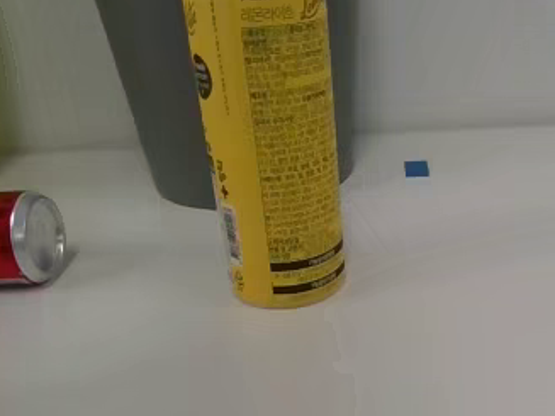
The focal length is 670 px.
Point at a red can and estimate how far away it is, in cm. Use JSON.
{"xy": [14, 240], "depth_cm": 35.2}
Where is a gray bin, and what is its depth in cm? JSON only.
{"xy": [141, 2], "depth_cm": 40.1}
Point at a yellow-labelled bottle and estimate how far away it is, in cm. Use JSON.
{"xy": [275, 89], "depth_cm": 28.7}
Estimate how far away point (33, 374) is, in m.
0.309
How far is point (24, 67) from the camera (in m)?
0.578
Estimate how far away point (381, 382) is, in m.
0.294
